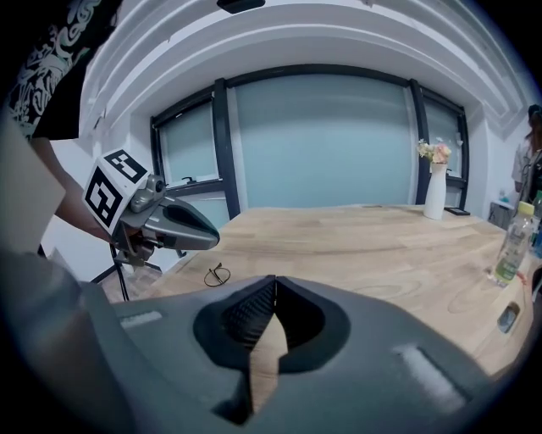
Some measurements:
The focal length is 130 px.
depth at the pale wooden table at (382, 247): 261 mm
depth of the spot at pixel (245, 119): 922 mm
the spot at pixel (299, 149) depth: 923 mm
